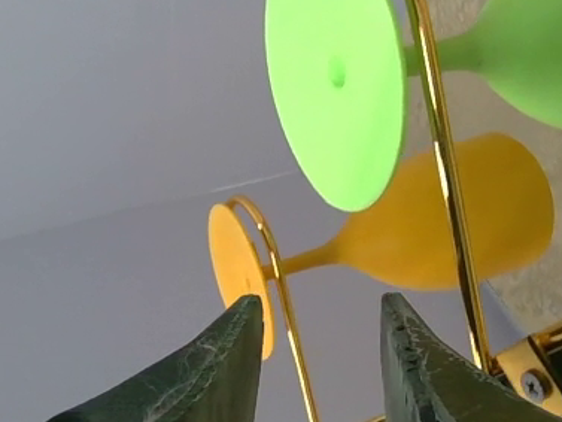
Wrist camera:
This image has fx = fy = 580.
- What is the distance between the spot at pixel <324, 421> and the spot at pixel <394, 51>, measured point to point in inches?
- It comes to 18.5 in.
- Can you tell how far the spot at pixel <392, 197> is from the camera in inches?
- About 11.5 in from the camera.
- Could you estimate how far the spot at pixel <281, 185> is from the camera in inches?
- Close to 28.3 in.
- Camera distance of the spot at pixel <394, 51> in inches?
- Depth: 4.9 in.
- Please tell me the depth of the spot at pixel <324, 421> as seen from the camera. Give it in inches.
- Close to 21.0 in.
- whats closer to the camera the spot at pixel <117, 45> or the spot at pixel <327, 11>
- The spot at pixel <327, 11> is in front.
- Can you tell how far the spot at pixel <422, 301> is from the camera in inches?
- The camera is 24.5 in from the spot at pixel <422, 301>.
